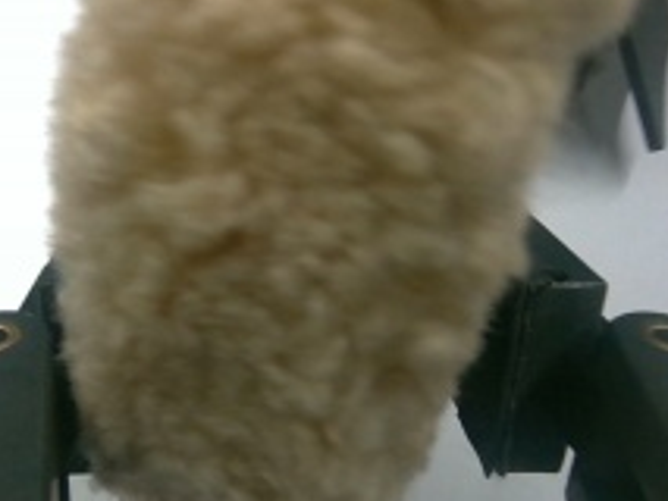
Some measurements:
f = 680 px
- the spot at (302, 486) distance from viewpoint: 74 mm.
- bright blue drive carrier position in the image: Not in this picture.
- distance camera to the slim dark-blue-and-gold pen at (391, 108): Not found.
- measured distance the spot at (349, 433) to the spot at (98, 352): 28 mm.
